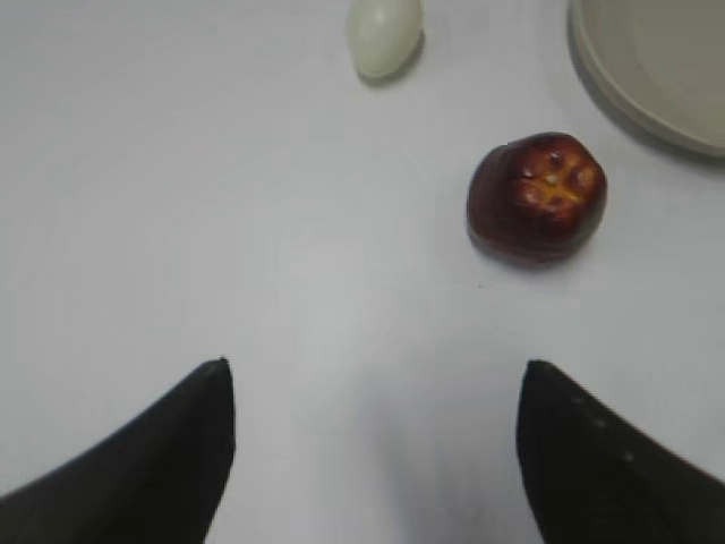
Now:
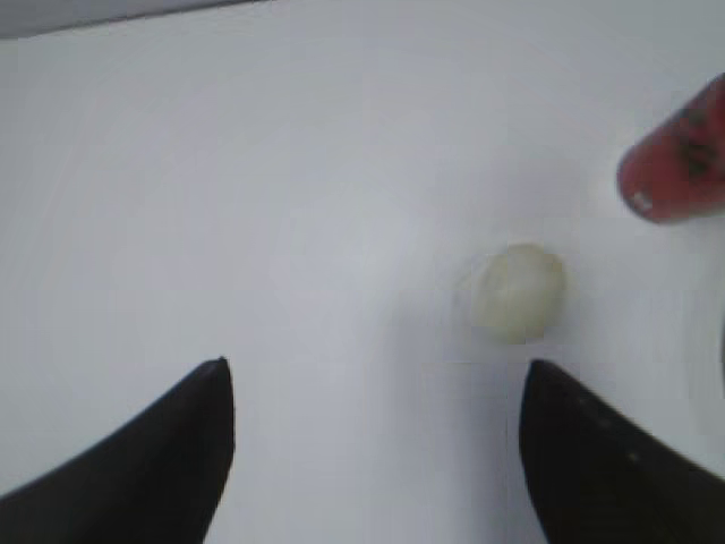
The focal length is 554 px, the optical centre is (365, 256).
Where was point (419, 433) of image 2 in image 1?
[332, 178]
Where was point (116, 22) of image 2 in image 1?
out of view
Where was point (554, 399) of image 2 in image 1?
on the gripper
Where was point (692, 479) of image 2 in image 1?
on the gripper
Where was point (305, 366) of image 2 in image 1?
[211, 145]
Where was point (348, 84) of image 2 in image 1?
out of view
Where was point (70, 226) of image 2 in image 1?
out of view
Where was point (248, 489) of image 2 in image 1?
[169, 271]
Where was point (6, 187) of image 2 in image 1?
out of view
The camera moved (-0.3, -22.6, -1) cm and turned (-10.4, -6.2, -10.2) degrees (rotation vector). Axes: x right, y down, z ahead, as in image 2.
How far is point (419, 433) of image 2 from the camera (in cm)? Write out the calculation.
Same point in image 1: (332, 178)
Lens distortion: small
With the camera's turn undone = (332, 178) rotated by (10.4, 6.2, 10.2) degrees = (416, 72)
Parallax in y = 72 − 433 = -361 px
Pixels from centre = 72 − 256 = -184 px
Depth = (focal length × move down − pixels from centre × move ahead) ÷ parallax = (554 × (-22.6) − (-184) × (-1)) ÷ (-361) = (-12520.4 − 184) ÷ (-361) = -12704.4 ÷ (-361) = 35.2 cm
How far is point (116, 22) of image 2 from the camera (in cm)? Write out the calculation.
Same point in image 1: out of view, so can't triangulate
Estimated depth ≈ 40.9 cm
